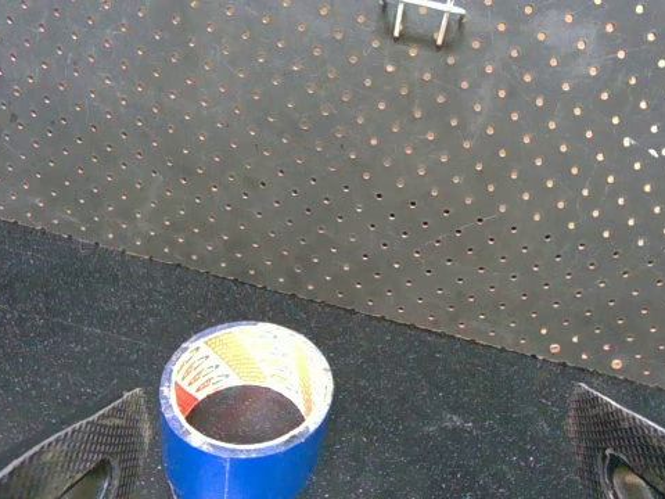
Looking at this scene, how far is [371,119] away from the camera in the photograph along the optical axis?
317mm

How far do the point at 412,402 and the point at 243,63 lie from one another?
26.2cm

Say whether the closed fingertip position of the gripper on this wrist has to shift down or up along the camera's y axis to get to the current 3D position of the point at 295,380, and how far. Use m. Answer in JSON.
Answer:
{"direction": "down", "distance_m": 0.049}

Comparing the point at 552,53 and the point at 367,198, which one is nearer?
the point at 552,53

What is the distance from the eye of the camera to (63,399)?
270 millimetres

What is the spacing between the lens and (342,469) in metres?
0.255

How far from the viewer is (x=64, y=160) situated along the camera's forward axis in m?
0.384

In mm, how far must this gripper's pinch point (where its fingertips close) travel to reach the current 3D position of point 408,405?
221

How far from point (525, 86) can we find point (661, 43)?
0.079 meters

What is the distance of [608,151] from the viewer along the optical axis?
11.38 inches

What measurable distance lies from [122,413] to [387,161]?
26.7 centimetres

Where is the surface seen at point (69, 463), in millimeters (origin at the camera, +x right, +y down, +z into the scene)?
(-41, 34, 73)

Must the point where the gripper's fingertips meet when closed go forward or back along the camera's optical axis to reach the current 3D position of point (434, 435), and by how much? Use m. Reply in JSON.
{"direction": "forward", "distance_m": 0.184}

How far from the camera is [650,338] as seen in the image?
333 mm

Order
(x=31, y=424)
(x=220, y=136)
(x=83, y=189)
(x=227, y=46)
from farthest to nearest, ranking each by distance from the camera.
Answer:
(x=83, y=189)
(x=220, y=136)
(x=227, y=46)
(x=31, y=424)

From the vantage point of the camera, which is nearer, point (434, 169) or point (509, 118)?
point (509, 118)

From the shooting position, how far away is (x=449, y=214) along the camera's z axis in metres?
0.331

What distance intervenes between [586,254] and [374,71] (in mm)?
200

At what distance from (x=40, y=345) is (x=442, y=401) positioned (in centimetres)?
26.9

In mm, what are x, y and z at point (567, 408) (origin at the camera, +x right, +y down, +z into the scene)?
(171, 116, 319)

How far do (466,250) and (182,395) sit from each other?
0.218 meters

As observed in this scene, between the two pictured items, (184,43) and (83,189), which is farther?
(83,189)

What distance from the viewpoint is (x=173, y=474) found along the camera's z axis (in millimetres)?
222

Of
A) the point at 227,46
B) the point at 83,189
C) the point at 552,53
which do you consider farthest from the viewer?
the point at 83,189

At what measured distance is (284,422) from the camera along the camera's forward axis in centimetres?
27.8

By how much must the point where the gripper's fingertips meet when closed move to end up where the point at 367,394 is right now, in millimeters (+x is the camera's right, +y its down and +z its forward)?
(18, 67, 207)

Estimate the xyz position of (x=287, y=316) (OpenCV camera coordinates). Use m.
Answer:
(-0.035, 0.054, 0.364)
